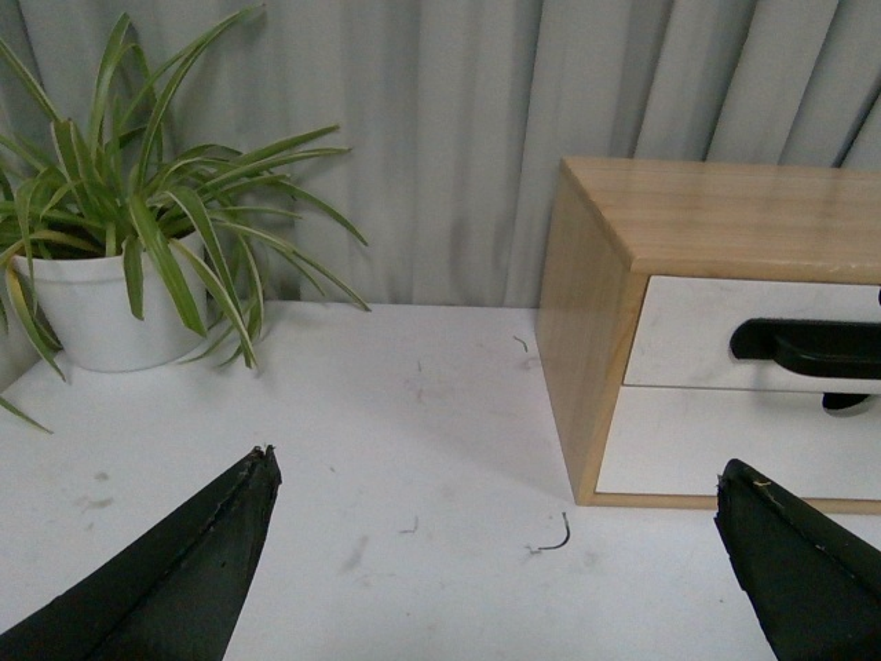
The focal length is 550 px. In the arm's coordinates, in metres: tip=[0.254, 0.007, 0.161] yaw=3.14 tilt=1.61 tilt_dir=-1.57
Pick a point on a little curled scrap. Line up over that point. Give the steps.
Little curled scrap: pixel (567, 533)
Where the gripper would land: below the picture
Gap right in the picture ≈ 0.096 m
Gap up in the picture ≈ 0.212 m
Picture right, in the arm's axes = (cos(yaw), sin(yaw)) = (cos(3.14), sin(3.14)) = (-1.000, 0.002)
Picture up, in the arm's axes = (-sin(yaw), cos(yaw)) = (-0.002, -1.000)
Move = gap right · picture right + gap up · picture up = 0.096 · (-1.000, 0.002) + 0.212 · (-0.002, -1.000) = (-0.096, -0.212) m
New position = tip + move = (0.254, 0.007) + (-0.096, -0.212) = (0.158, -0.205) m
Distance to move = √((-0.096)² + (-0.212)²) = 0.233 m
Lined up before the move (within 0.02 m)? 0.233 ≥ 0.02, so no
